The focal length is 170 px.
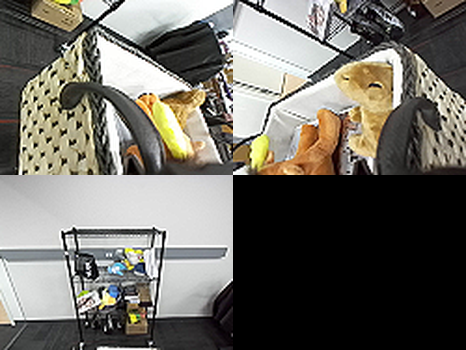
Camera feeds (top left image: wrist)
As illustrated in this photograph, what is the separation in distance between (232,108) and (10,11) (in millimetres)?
2221

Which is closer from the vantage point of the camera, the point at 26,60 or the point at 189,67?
the point at 26,60

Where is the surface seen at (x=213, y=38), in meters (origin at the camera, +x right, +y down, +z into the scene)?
(0.809, -0.413, 1.436)

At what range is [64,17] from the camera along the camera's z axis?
1037 millimetres

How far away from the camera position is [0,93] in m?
0.900

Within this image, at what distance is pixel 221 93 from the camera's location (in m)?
1.725

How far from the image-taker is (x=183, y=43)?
5.232ft

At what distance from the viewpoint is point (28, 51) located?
1.116 metres

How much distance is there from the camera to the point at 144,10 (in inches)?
64.29

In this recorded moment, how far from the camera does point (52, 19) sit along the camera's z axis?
103.7 centimetres

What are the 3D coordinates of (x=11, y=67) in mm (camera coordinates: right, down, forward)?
(-636, -120, 993)

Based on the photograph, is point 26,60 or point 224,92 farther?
point 224,92

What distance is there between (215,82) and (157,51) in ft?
2.266

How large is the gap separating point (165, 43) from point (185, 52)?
0.820 feet

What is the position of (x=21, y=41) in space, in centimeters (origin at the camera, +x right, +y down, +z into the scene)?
(-63.5, -30.6, 109.6)

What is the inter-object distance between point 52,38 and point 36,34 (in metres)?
0.138

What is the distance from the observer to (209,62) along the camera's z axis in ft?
4.666

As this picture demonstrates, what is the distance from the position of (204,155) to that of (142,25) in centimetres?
164.7

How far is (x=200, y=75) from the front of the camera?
1.452 m

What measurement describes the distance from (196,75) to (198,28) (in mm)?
446

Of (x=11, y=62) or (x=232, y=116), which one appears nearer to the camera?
(x=11, y=62)
